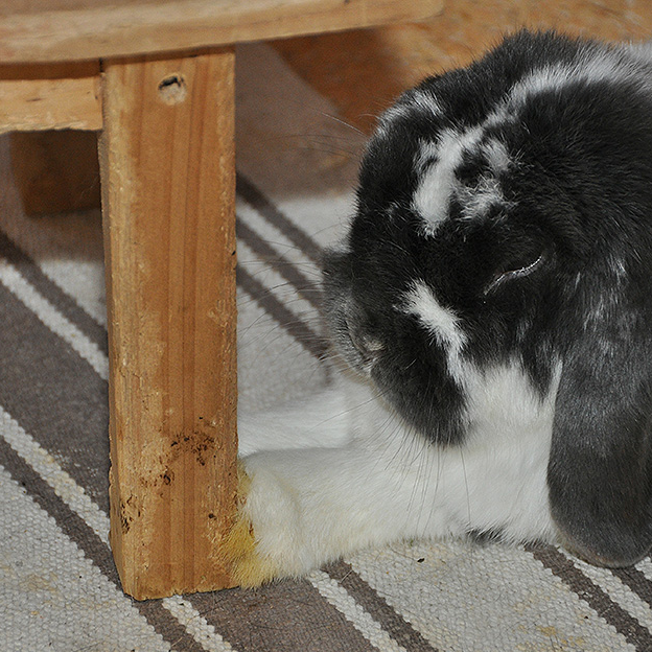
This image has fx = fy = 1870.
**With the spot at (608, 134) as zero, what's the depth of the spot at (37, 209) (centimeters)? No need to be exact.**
29 cm

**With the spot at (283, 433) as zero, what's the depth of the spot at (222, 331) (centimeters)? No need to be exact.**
-12 cm

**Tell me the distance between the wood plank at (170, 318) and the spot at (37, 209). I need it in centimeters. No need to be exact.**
30 cm

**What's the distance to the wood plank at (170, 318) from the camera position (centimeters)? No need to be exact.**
63 cm

